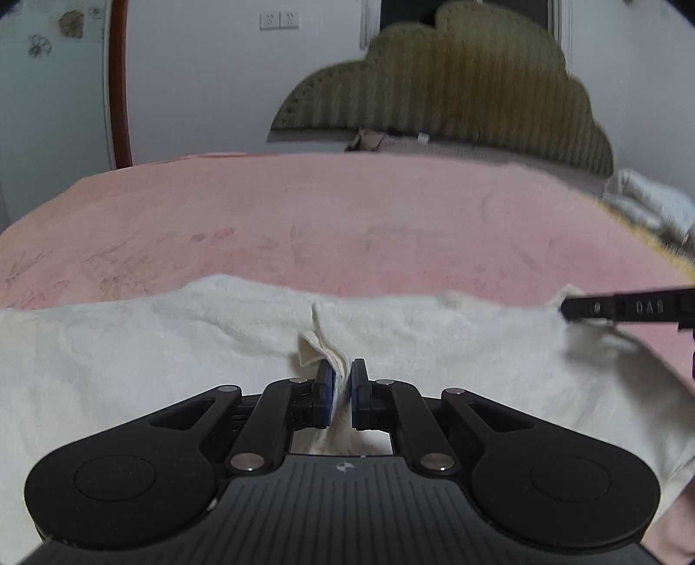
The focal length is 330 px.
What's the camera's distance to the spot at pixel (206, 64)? About 1076mm
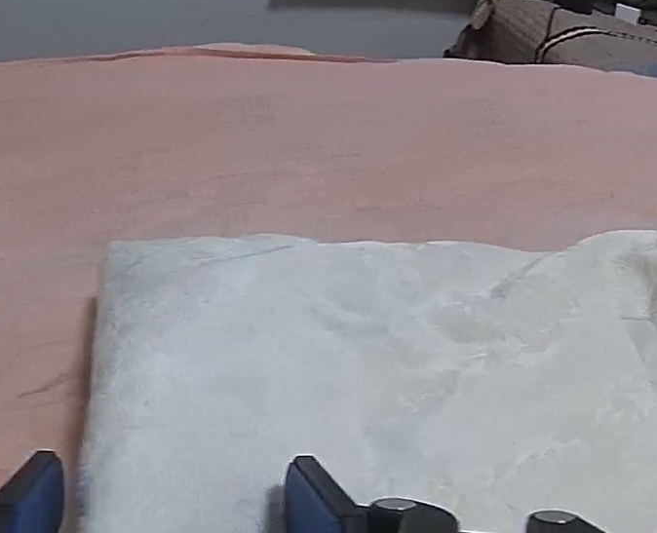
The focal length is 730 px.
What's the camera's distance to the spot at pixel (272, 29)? About 1386mm
